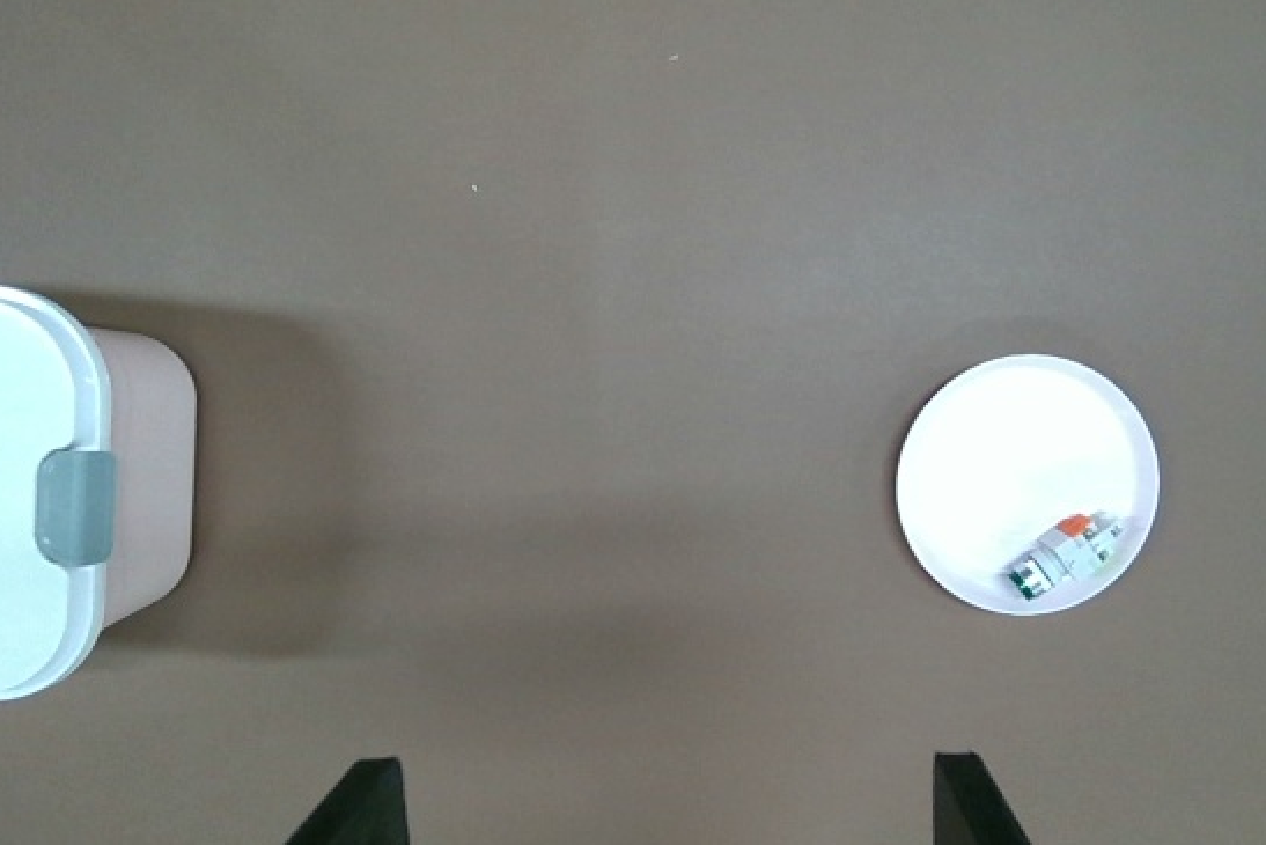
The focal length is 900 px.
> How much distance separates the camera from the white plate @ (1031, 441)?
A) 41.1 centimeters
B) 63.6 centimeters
B
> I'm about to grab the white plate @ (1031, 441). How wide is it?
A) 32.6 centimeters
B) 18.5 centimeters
B
